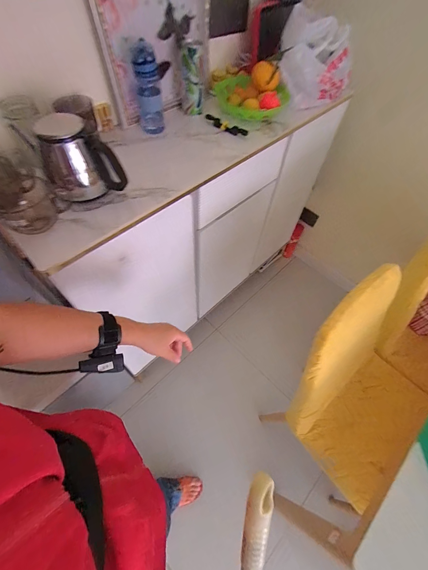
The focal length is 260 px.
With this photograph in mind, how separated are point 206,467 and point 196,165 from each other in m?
1.312

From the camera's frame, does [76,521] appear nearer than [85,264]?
Yes

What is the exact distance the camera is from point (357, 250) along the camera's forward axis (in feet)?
5.340

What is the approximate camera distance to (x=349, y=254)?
65.06 inches

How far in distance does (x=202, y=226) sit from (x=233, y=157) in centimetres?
21.0

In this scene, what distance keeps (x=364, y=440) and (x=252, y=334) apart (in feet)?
2.443

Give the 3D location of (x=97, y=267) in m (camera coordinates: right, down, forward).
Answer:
(-0.261, -0.038, 0.586)

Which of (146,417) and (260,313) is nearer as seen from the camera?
(146,417)

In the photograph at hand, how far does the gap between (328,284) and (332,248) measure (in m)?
0.243

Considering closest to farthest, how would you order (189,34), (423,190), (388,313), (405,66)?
(189,34) → (388,313) → (405,66) → (423,190)

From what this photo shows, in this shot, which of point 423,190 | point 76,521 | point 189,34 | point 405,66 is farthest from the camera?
point 423,190

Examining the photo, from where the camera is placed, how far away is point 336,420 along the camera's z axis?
34.74 inches

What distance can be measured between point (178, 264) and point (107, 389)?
0.790 m

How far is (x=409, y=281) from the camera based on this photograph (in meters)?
0.759

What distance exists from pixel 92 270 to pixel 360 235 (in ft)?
5.163

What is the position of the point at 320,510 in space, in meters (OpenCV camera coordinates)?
(0.429, 0.908, 1.052)

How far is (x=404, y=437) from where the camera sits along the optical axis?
0.787 m

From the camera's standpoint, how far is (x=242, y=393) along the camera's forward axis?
136.3 cm

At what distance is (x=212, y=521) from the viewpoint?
1.149 meters

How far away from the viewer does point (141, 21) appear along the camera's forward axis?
624 millimetres

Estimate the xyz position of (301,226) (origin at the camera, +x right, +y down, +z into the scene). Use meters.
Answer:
(0.508, -0.336, 1.508)

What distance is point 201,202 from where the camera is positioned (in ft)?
2.347

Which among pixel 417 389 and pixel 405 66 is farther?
pixel 405 66
